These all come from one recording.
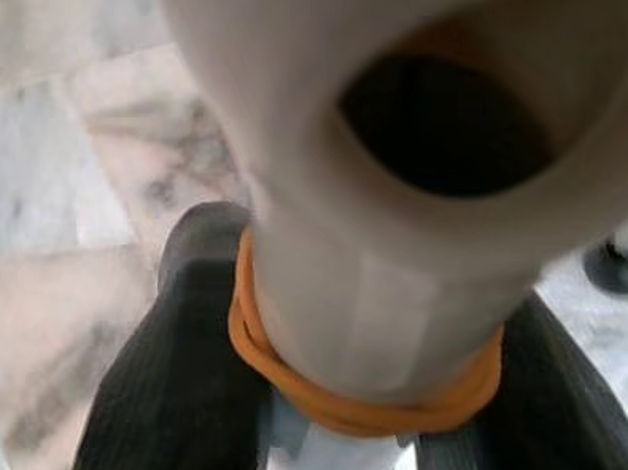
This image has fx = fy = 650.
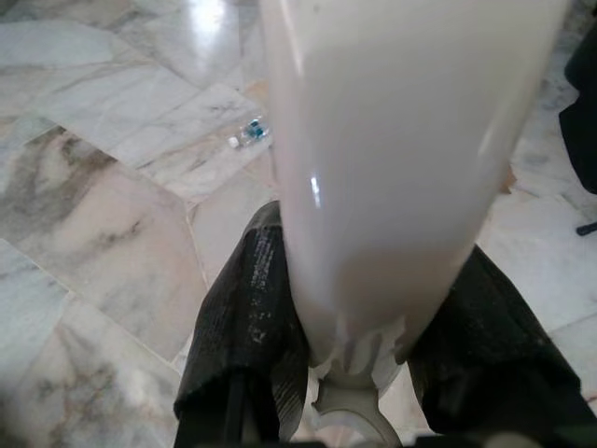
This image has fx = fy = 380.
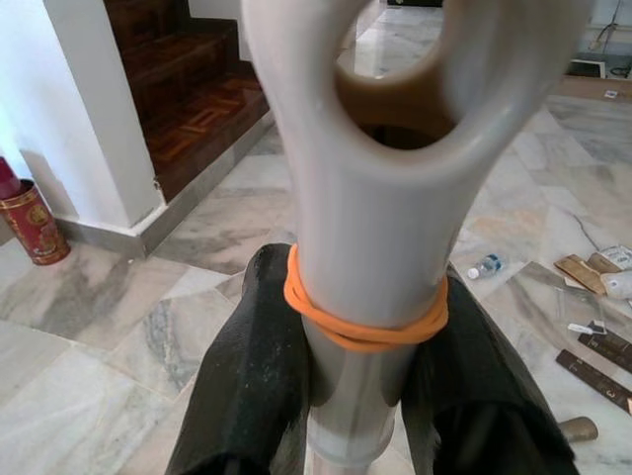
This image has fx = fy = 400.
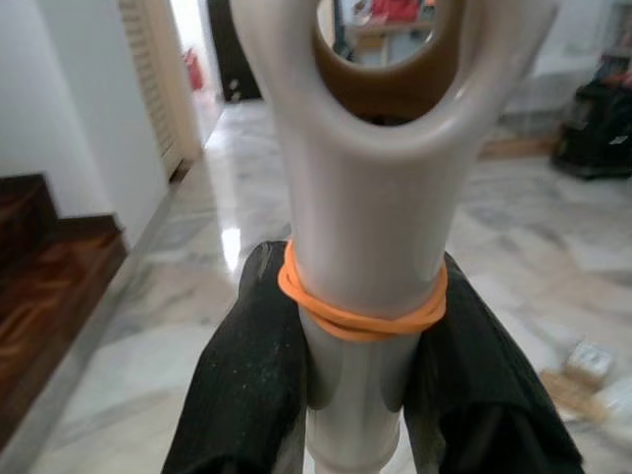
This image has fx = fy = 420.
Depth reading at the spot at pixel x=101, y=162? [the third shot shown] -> 100.1 cm
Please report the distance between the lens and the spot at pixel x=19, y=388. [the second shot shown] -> 70.2 cm
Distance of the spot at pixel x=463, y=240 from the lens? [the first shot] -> 5.8 cm
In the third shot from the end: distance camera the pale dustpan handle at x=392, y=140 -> 6.1 cm
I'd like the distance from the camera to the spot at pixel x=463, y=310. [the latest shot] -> 6.8 cm
